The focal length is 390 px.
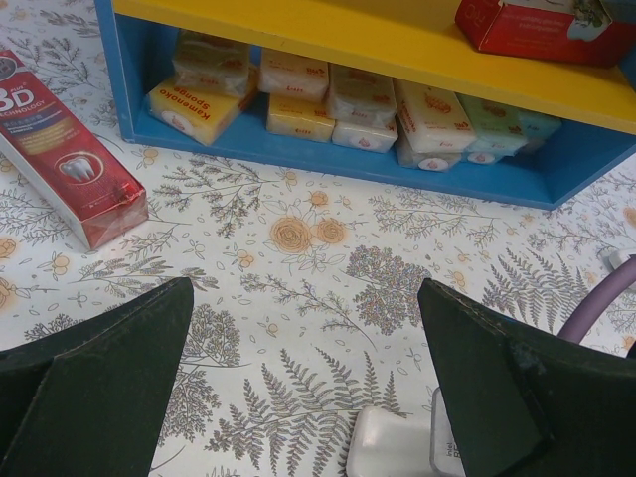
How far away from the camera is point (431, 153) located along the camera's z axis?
0.421 metres

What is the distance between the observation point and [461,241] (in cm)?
42.5

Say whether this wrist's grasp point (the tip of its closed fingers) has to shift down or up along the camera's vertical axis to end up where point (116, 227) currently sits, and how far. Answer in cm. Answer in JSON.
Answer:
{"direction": "up", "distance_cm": 3.0}

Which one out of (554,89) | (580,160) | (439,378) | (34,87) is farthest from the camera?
(580,160)

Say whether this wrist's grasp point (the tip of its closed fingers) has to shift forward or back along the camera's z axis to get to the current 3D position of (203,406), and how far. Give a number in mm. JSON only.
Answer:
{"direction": "forward", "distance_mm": 131}

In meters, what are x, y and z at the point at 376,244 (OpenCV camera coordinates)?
(0.066, 0.003, 0.392)

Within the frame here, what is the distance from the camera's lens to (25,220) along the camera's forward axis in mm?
311

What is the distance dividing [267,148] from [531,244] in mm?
322

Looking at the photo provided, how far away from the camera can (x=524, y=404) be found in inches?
3.11

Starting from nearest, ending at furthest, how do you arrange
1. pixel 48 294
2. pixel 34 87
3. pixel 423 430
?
pixel 48 294, pixel 423 430, pixel 34 87

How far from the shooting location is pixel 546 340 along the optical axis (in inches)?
3.45

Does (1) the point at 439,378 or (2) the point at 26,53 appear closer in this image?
(1) the point at 439,378

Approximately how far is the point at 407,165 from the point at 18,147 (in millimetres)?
362

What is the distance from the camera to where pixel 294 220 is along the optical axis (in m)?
0.381

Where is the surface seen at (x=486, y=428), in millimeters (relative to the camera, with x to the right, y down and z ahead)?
(44, 46, 95)

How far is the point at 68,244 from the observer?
1.020 ft

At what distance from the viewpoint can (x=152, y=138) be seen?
0.371m

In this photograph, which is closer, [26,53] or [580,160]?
[26,53]

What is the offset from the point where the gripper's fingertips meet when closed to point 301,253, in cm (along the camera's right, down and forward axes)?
(-0.7, -0.7, 21.5)

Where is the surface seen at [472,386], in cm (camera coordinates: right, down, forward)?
(4.4, 3.9, 10.4)

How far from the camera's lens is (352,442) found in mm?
294

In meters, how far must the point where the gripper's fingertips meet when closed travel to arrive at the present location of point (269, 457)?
0.187

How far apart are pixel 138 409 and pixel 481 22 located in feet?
1.265

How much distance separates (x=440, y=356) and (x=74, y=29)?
506 mm

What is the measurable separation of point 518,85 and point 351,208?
0.610 feet

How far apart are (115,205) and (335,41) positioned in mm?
209
